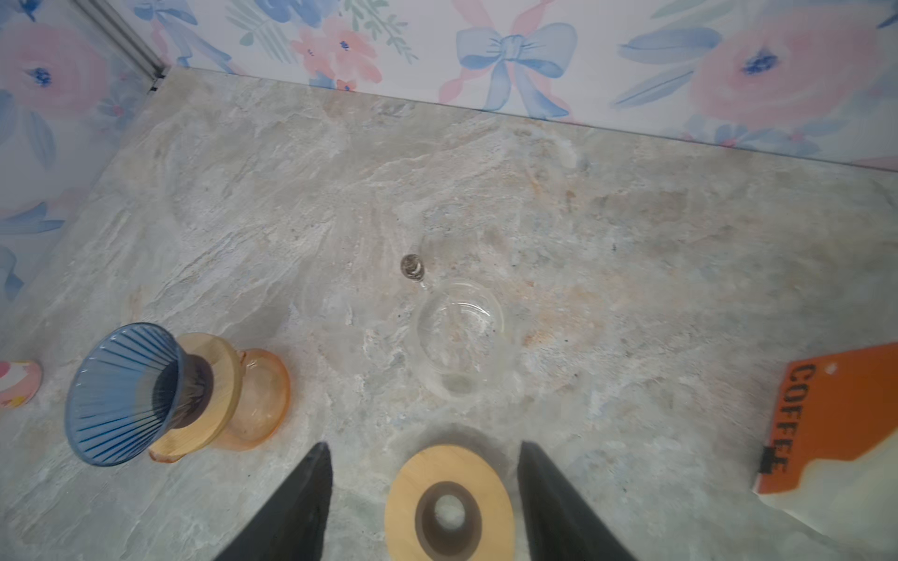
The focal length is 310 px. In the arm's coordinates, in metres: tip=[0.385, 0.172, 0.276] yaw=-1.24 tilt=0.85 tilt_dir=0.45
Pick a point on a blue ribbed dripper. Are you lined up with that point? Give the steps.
Blue ribbed dripper: at (124, 393)
Going straight down, the gripper lands at: (453, 424)
Offset right in the picture ≈ -0.267 m
Offset up in the picture ≈ 0.026 m
Picture right, in the arm's axes = (cos(yaw), sin(yaw)) = (cos(-1.24), sin(-1.24)) = (0.325, -0.946)
Picture up, in the arm's axes = (-sin(yaw), cos(yaw)) = (0.946, 0.325)
Move = offset right * picture right + offset up * picture up = -0.267 * (0.325, -0.946) + 0.026 * (0.946, 0.325) = (-0.062, 0.261) m
Target = tip + move = (0.385, 0.172) + (-0.062, 0.261) = (0.323, 0.433) m
Length of the move = sqrt((-0.062)^2 + 0.261^2) = 0.268 m
Lined up (within 0.02 m)? 0.268 >= 0.02, so no
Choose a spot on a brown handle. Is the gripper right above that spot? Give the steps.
Brown handle: at (412, 268)
Going straight down, the gripper lands at: (453, 424)
Offset right in the picture ≈ -0.041 m
Offset up in the picture ≈ 0.156 m
Picture right, in the arm's axes = (cos(yaw), sin(yaw)) = (cos(-1.24), sin(-1.24)) = (0.325, -0.946)
Picture up, in the arm's axes = (-sin(yaw), cos(yaw)) = (0.946, 0.325)
Move = offset right * picture right + offset up * picture up = -0.041 * (0.325, -0.946) + 0.156 * (0.946, 0.325) = (0.134, 0.089) m
Target = tip + move = (0.385, 0.172) + (0.134, 0.089) = (0.519, 0.261) m
Length of the move = sqrt(0.134^2 + 0.089^2) = 0.161 m
Lined up (within 0.02 m)? 0.161 >= 0.02, so no
